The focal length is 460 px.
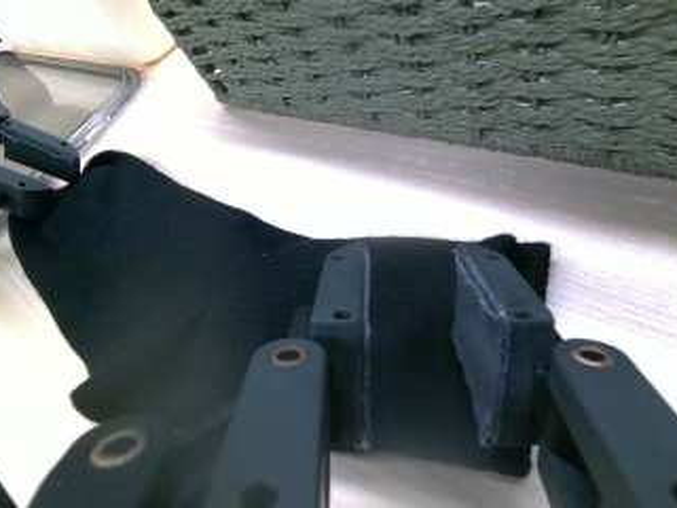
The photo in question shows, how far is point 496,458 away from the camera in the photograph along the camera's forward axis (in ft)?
0.367

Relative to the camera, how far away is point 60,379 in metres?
0.205

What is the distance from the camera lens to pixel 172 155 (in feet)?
0.882

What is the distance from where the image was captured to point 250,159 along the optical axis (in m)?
0.238

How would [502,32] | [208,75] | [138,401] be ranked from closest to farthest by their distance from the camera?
[502,32]
[138,401]
[208,75]

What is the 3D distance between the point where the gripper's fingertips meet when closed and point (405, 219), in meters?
0.071

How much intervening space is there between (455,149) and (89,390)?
0.579 feet

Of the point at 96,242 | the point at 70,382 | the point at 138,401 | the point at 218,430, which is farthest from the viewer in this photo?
the point at 96,242

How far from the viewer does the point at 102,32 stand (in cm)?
33.0

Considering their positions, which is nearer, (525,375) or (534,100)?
(525,375)

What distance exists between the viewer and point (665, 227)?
13.6 centimetres

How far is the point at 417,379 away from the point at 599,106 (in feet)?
0.327

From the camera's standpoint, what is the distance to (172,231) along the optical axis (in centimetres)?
22.2

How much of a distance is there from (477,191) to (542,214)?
0.026 meters

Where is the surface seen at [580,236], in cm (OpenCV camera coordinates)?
(8.0, -0.6, 14.6)

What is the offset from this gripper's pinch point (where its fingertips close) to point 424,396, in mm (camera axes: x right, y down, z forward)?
(7, 32, 15)

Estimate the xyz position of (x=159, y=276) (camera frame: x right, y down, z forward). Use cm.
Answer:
(-7.9, 1.0, 20.9)

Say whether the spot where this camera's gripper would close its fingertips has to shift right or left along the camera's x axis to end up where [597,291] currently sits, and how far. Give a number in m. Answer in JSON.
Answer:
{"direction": "right", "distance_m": 0.062}

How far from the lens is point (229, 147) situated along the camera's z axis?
251 mm

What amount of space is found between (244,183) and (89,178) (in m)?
0.091

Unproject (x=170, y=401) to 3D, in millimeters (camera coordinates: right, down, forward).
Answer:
(-62, 55, 174)

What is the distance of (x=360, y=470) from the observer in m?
0.131

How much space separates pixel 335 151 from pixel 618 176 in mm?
119

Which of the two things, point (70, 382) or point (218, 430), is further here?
point (70, 382)

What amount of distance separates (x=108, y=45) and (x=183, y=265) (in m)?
0.229

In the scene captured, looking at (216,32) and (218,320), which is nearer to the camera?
(218,320)

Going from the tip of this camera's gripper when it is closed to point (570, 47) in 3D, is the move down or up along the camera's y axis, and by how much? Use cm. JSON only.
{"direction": "up", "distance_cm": 6.8}
